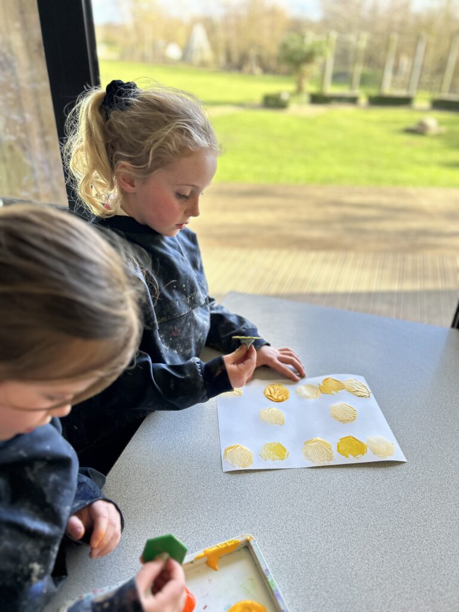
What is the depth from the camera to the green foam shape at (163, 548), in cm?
42.9
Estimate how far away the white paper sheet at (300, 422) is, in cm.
74.8
